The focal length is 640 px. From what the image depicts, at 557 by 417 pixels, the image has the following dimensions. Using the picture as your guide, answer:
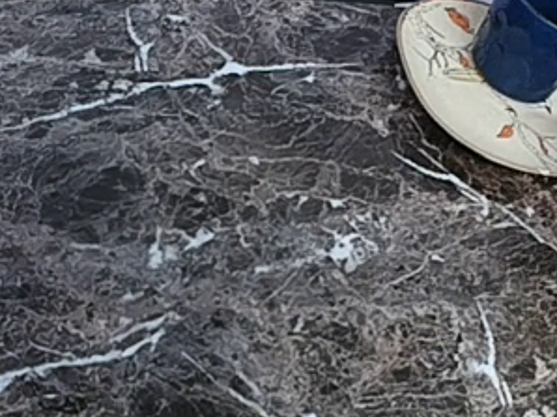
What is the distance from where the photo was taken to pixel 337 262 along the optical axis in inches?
15.54

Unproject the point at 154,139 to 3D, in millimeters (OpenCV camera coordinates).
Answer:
(-81, -45, 415)

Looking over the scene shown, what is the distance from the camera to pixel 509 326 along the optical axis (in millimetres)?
399

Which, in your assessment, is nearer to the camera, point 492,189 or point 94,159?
point 94,159

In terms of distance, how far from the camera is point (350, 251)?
0.402 metres

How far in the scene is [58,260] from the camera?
35.2 centimetres

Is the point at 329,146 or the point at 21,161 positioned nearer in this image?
the point at 21,161

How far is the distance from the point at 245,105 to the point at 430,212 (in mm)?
149

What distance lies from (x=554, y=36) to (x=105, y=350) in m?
0.380

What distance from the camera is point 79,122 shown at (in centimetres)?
40.7

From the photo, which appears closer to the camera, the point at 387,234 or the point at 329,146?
the point at 387,234

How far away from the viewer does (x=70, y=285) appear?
0.345 meters

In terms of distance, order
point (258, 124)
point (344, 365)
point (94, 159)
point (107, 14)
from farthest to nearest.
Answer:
point (107, 14)
point (258, 124)
point (94, 159)
point (344, 365)

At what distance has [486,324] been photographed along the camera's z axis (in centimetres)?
39.6

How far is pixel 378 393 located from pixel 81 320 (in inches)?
6.74

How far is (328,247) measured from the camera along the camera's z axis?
1.312ft

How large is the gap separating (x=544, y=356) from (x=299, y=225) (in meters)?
0.185

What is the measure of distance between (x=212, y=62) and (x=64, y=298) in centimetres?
21.4

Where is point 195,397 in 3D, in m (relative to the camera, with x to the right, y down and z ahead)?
(-0.043, 0.100, 0.328)

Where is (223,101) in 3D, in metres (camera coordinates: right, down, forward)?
(-0.038, -0.075, 0.447)

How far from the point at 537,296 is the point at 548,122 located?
0.166 meters

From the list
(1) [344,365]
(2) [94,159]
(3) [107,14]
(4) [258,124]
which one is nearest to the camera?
(1) [344,365]

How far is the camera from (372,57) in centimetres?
51.2
